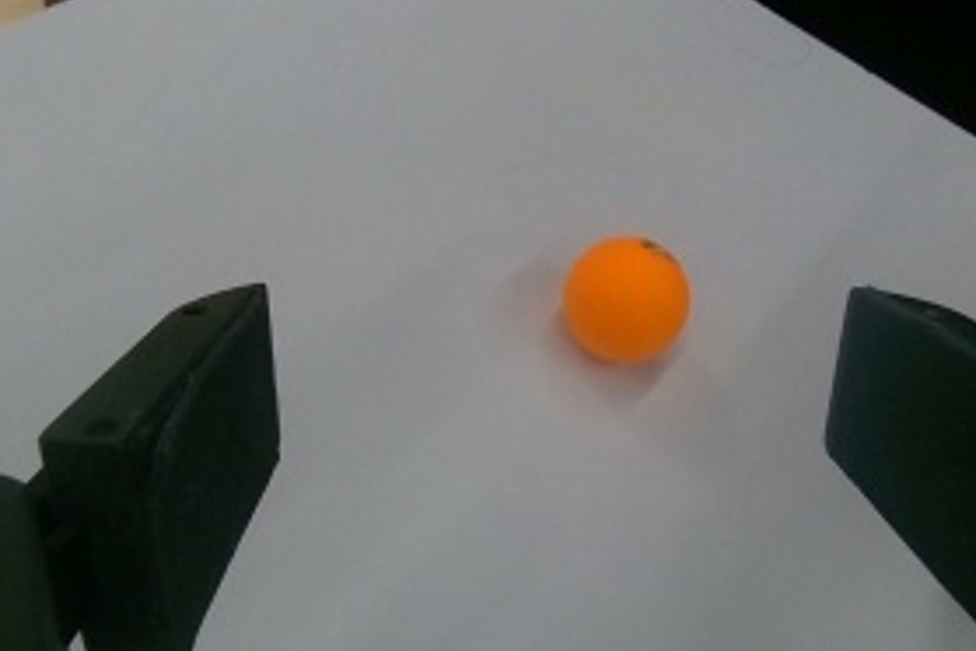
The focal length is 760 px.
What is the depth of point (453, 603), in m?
0.202
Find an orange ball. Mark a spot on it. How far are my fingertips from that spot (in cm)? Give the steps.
Where the fingertips would meet: at (543, 335), depth ≈ 11.2 cm
Orange ball: at (627, 295), depth ≈ 23.2 cm
Forward = object depth − fingertip depth = 23.2 − 11.2 = 12.0 cm
Right of the fingertips ≈ 3.6 cm
Down from the fingertips ≈ -1.0 cm
Total distance = √(forward² + right² + down²) = √(12.0² + 3.6² + (-1.0)²) = 12.6 cm
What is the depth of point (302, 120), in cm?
28.5
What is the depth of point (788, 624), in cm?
21.8
